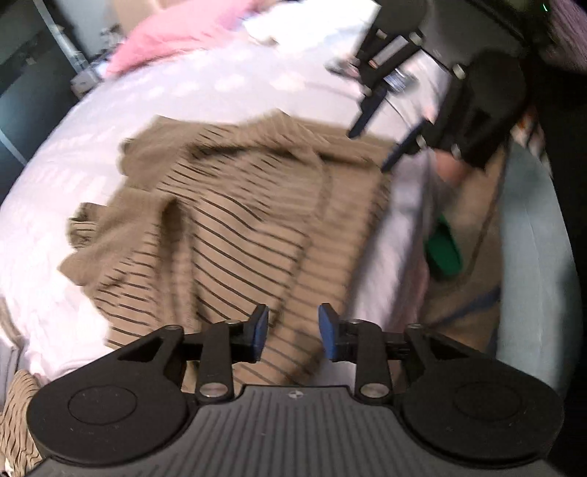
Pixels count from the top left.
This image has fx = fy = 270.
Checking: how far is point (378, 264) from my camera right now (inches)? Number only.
8.6
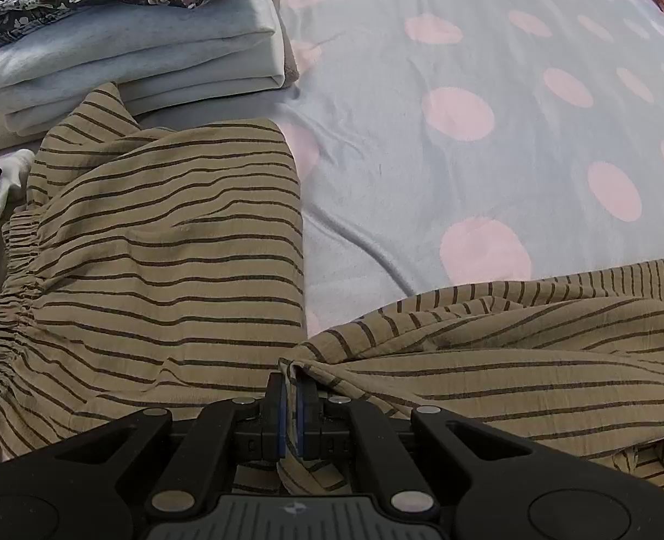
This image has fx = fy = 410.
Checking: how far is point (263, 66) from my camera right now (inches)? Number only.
10.9
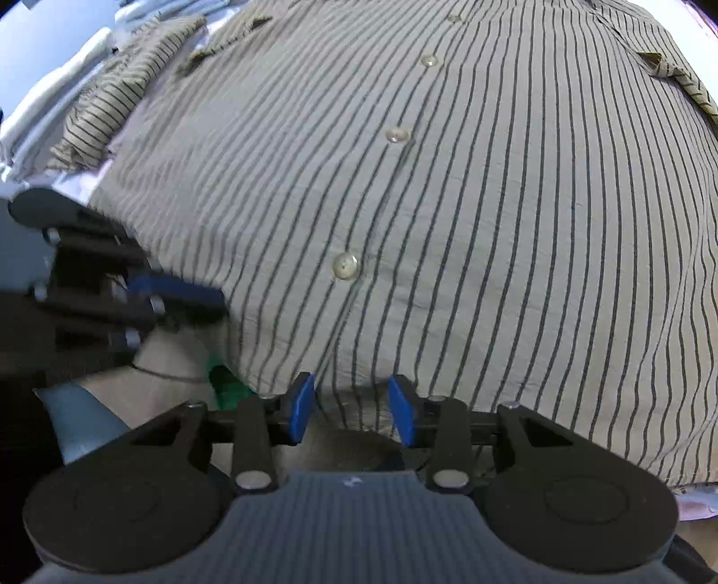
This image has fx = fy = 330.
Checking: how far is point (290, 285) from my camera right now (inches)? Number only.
7.1
